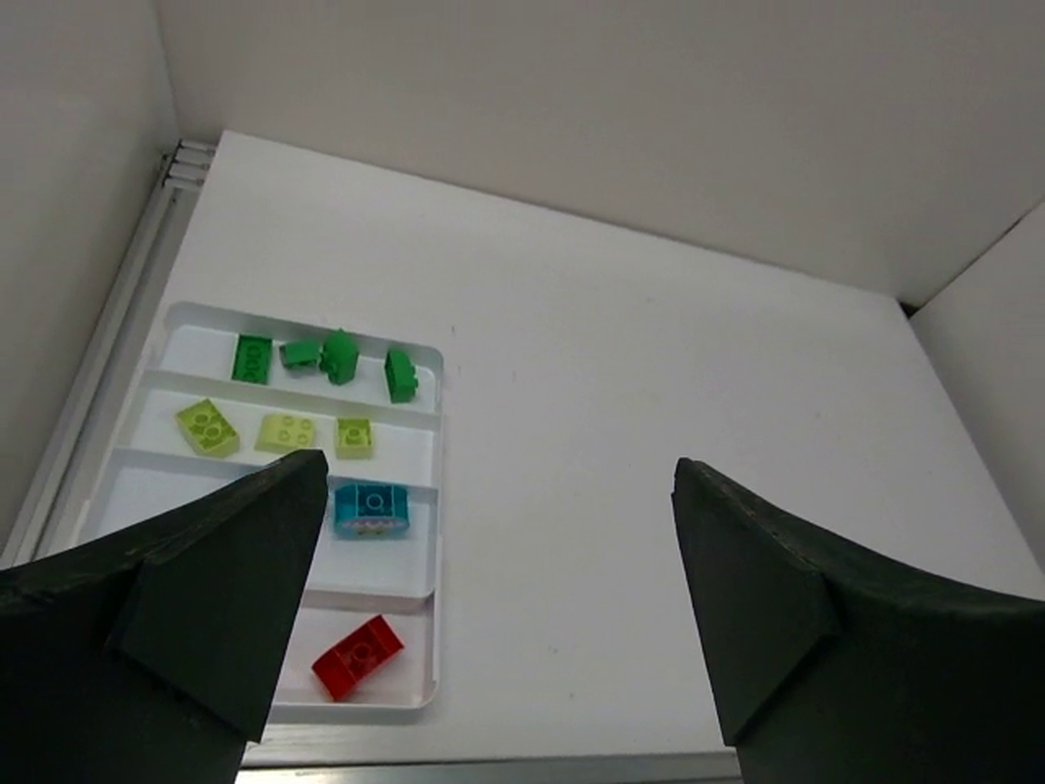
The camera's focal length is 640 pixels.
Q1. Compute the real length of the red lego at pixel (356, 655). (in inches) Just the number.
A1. 2.5

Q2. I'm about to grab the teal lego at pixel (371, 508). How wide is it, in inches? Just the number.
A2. 2.4

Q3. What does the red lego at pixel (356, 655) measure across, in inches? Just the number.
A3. 1.3

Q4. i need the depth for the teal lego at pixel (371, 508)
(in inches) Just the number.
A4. 20.9

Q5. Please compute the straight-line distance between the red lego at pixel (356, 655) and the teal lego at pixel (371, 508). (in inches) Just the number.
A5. 4.5

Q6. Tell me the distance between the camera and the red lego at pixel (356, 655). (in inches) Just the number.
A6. 18.8

